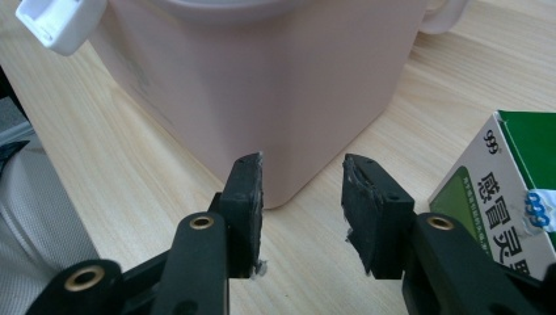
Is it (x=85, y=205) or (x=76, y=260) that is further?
(x=76, y=260)

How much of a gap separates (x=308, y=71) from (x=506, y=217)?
0.094 m

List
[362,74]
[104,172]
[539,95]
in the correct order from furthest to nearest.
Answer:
[539,95], [104,172], [362,74]

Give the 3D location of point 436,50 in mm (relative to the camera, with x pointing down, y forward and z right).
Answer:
(-103, 269, 152)

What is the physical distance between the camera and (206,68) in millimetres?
99

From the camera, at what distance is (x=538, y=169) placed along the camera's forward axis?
0.328 feet

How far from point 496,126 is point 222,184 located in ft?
0.494

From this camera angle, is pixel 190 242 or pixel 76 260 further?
pixel 76 260

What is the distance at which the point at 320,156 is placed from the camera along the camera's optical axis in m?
0.177

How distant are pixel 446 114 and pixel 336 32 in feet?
0.505

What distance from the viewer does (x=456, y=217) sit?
14.2cm

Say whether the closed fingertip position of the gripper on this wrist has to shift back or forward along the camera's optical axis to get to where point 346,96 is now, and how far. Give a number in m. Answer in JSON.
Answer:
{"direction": "forward", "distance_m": 0.043}

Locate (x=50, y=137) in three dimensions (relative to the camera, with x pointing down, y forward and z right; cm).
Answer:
(-1.7, 22.5, -18.0)

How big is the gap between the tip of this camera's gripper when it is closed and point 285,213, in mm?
70

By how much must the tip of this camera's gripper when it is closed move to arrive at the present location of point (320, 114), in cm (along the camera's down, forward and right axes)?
(-3.0, 3.2, 1.3)

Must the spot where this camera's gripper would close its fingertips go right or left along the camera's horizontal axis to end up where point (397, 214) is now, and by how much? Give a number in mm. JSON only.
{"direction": "right", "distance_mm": 22}

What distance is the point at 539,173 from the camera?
0.099 m

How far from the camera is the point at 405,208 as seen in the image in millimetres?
73

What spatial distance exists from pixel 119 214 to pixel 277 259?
0.105m

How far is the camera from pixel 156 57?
0.404 feet

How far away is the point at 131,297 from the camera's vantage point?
0.063 metres

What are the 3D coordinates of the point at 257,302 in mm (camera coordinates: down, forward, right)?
(75, 148, -10)

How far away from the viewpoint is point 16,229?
27.6cm

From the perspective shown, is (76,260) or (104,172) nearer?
(104,172)

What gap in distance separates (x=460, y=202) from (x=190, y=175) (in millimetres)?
162

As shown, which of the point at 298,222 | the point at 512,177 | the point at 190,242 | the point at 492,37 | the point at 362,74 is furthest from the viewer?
the point at 492,37

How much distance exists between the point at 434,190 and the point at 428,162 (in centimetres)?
3.1
